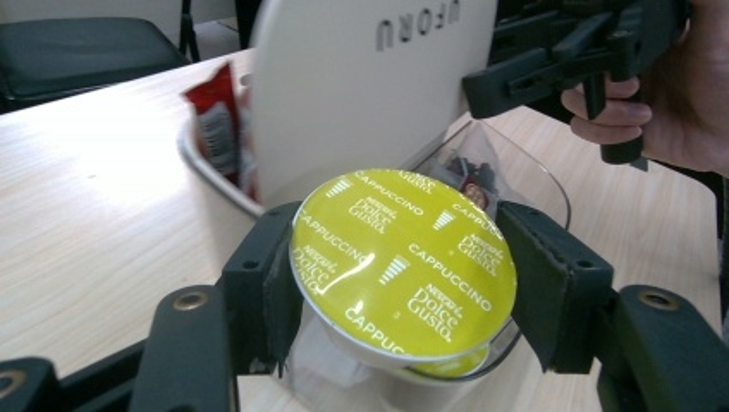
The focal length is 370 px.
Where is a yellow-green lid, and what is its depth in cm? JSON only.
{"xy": [403, 263], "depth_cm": 7.9}
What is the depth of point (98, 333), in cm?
22.0
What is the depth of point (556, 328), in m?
0.070
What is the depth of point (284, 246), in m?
0.075
